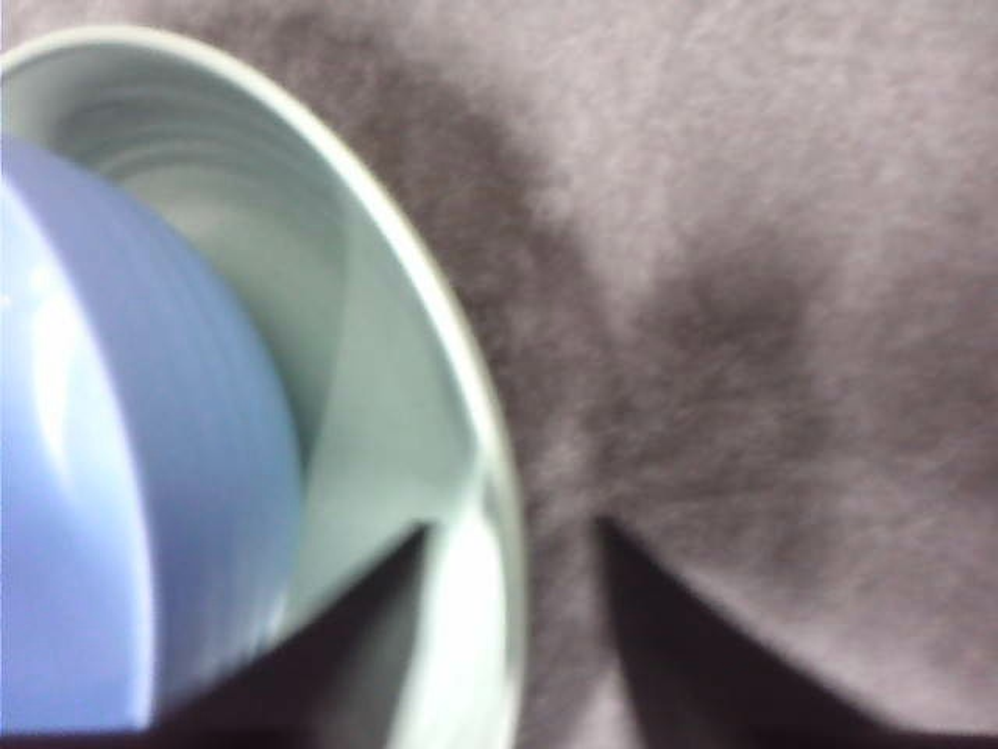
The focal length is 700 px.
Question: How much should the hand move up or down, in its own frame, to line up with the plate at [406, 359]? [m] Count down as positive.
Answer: -0.031

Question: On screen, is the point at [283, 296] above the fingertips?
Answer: yes

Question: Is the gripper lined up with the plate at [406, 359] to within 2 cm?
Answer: no

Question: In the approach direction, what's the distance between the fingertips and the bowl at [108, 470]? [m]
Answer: 0.021

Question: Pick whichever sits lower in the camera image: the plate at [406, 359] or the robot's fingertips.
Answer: the robot's fingertips

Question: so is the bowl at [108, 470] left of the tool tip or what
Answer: yes

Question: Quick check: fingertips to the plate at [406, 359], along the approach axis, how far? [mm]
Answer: 8

